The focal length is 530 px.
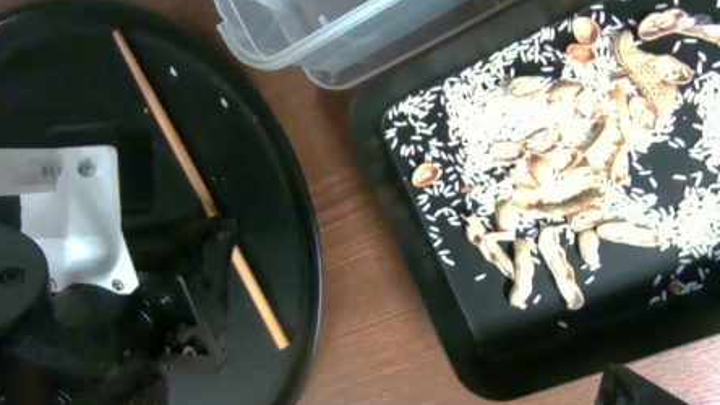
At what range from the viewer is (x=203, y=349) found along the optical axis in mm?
265

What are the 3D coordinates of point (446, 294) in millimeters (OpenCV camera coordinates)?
(53, 55, 318)

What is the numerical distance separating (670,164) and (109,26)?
1.189ft

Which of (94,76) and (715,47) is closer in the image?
(715,47)

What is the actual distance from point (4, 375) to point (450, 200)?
0.229 metres

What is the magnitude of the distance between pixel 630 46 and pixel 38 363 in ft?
0.980

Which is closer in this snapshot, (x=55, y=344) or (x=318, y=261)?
(x=55, y=344)

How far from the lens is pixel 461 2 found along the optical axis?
0.957 feet

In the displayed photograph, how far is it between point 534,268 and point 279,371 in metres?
0.181

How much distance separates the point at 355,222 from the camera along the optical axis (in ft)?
1.100

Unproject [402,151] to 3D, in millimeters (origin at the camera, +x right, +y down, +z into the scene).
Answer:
(26, -31, 318)

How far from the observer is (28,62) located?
0.388 m

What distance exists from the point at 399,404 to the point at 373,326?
0.176ft

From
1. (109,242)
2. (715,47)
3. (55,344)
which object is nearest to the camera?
(55,344)

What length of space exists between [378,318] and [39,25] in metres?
0.310

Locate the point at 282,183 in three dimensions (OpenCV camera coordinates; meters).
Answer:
(-0.049, -0.012, 0.341)

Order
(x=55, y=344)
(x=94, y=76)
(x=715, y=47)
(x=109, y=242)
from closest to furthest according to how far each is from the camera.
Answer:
(x=55, y=344)
(x=109, y=242)
(x=715, y=47)
(x=94, y=76)

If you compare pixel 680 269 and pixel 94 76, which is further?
pixel 94 76

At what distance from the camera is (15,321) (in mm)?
150

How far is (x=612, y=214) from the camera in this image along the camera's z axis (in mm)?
286

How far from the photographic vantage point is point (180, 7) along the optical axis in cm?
35.5

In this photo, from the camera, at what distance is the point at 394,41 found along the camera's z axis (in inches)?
12.14

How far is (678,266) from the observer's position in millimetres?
281
